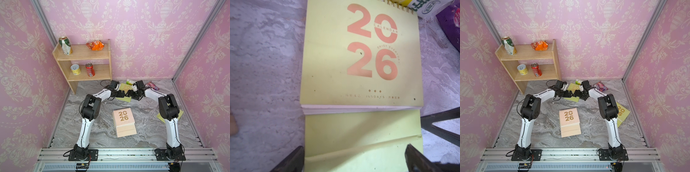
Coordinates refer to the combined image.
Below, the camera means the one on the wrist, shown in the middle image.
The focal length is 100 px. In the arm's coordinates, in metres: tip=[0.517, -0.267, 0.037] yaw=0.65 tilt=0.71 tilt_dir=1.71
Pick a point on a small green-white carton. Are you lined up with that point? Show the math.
Small green-white carton: at (425, 7)
Going straight down, the gripper lands at: (350, 145)
Error right in the image ≈ 0.116 m
Error up in the image ≈ 0.177 m
Image right, in the arm's axes = (cos(yaw), sin(yaw)) = (cos(0.65), sin(0.65)) = (0.796, 0.605)
Image up, in the arm's axes = (-sin(yaw), cos(yaw)) = (-0.605, 0.796)
Move = error right × image right + error up × image up = 0.116 × (0.796, 0.605) + 0.177 × (-0.605, 0.796) = (-0.015, 0.211) m
Target = tip + move = (0.517, -0.267) + (-0.015, 0.211) = (0.502, -0.056) m
Length of the move = √((-0.015)² + 0.211²) = 0.212 m
Lined up (within 0.02 m)? 0.212 ≥ 0.02, so no
